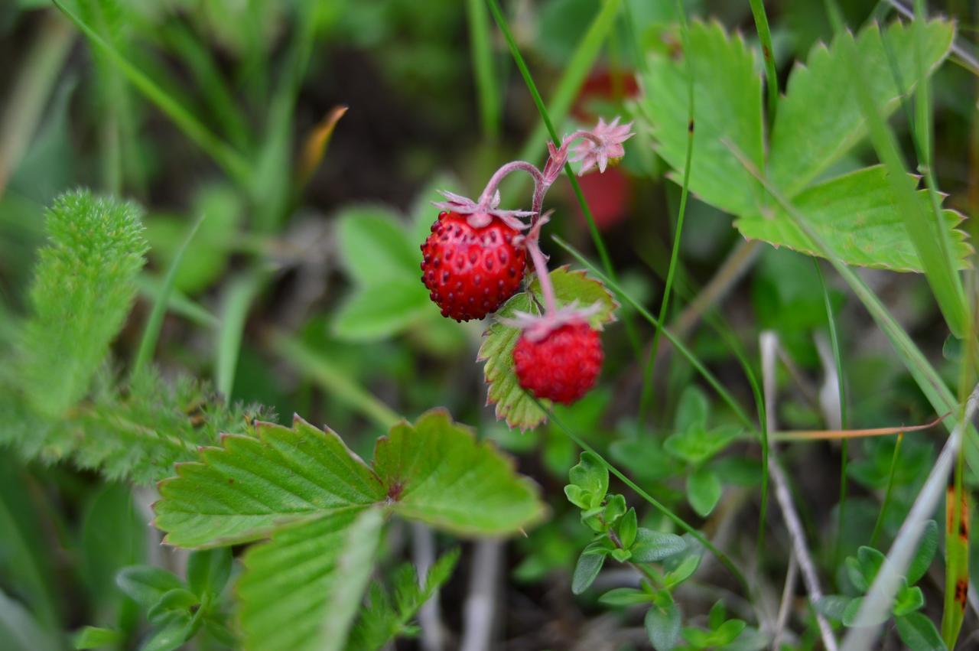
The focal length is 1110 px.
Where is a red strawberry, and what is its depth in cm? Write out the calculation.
Pixel: (471, 265)
Endpoints: (447, 212), (492, 311)
Span in the image = √((492 - 447)² + (311 - 212)²) = 109 px
Actual span ≈ 1.2 cm
Depth = focal length · actual span / span in the image = 1110 · 1.2 / 109 = 12.2 cm
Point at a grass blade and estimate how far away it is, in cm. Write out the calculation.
Pixel: (161, 304)
Endpoints: (134, 373), (203, 214)
Span in the image = √((203 - 134)² + (373 - 214)²) = 173 px
Actual span ≈ 2.3 cm
Depth = focal length · actual span / span in the image = 1110 · 2.3 / 173 = 14.8 cm
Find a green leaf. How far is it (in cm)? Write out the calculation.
Pixel: (343, 483)
Endpoints: (161, 489), (528, 480)
Span in the image = √((528 - 161)² + (489 - 480)²) = 367 px
Actual span ≈ 4.1 cm
Depth = focal length · actual span / span in the image = 1110 · 4.1 / 367 = 12.4 cm
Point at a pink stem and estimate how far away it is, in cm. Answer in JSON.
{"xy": [542, 275], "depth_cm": 11.9}
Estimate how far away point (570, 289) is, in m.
0.129
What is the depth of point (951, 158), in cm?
17.5
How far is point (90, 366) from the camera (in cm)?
13.7
